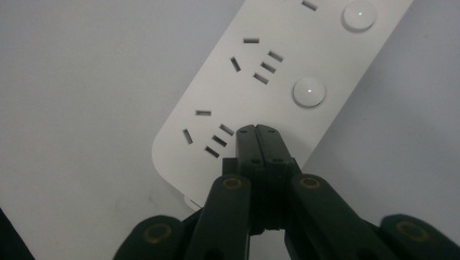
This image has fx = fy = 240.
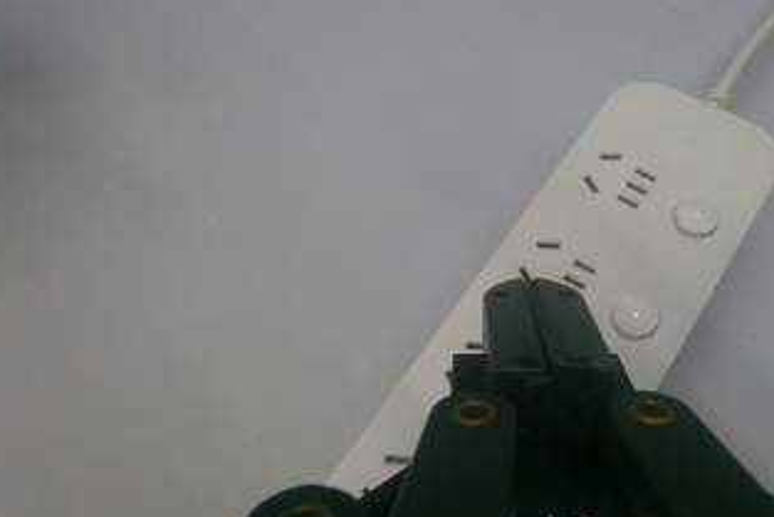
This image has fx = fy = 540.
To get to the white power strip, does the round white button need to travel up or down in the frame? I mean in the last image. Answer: Up.
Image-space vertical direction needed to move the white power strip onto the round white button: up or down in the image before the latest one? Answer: Down.
